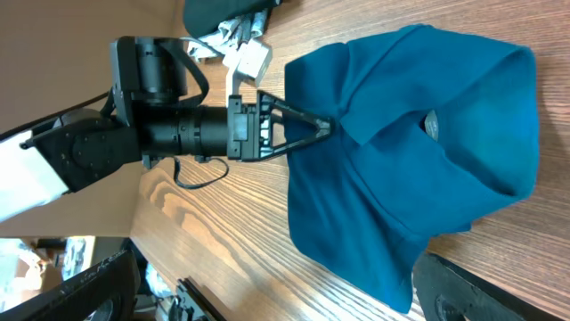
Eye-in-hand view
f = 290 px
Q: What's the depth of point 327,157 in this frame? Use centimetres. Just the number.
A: 33.8
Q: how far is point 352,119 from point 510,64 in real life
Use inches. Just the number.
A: 5.4
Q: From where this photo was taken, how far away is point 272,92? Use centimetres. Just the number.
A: 46.3
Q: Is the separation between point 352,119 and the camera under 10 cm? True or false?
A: False.
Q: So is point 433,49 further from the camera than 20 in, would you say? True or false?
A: False.
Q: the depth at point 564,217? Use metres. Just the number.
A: 0.203
